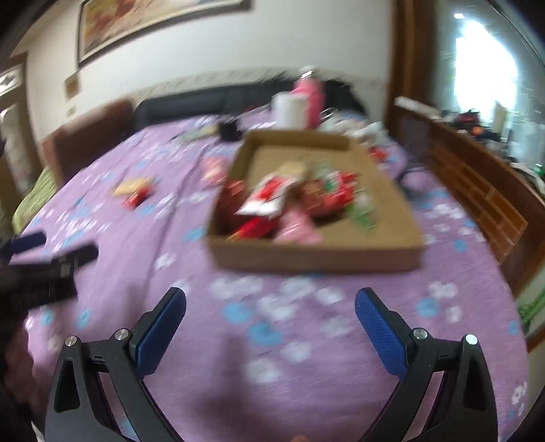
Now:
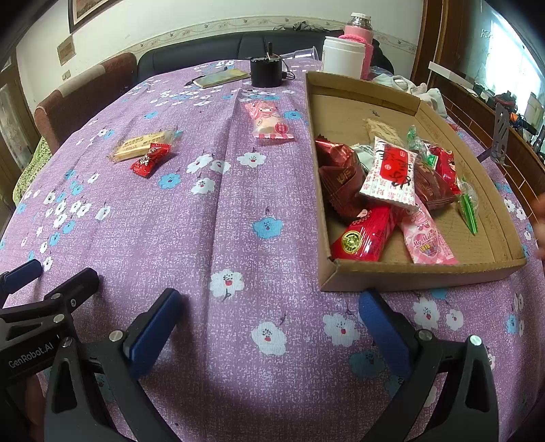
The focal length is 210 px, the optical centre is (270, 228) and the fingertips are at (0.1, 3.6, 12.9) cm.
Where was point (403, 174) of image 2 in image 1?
[273, 194]
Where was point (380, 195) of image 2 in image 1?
[253, 208]
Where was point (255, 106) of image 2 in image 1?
[209, 160]
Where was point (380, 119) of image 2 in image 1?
[304, 159]
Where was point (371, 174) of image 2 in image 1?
[250, 197]
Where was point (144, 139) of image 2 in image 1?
[134, 183]
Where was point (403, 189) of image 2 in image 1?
[269, 204]
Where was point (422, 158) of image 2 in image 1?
[324, 183]
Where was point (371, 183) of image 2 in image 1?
[249, 203]
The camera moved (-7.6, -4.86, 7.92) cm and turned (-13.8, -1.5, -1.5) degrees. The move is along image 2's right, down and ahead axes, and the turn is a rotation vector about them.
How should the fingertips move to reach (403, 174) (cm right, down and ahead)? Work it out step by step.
Same point in image 1: (273, 194)
Lens distortion: too large to triangulate
Depth ≈ 11.4 cm
Right of the camera ≈ 8.7 cm
Down from the camera ≈ -3.5 cm
From the fingertips = (right, down, depth) - fingertips = (8.7, -3.5, 11.4) - (0.1, 3.6, 12.9) = (8.6, -7.1, -1.5) cm
Is that point where the fingertips would close? no
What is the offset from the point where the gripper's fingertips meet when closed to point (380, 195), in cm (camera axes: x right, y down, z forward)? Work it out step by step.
Same point in image 1: (253, 208)
Lens distortion: too large to triangulate
Depth ≈ 11.2 cm
Right of the camera ≈ 6.6 cm
Down from the camera ≈ -2.0 cm
From the fingertips = (right, down, depth) - fingertips = (6.6, -2.0, 11.2) - (0.1, 3.6, 12.9) = (6.5, -5.6, -1.7) cm
Is that point where the fingertips would close? no
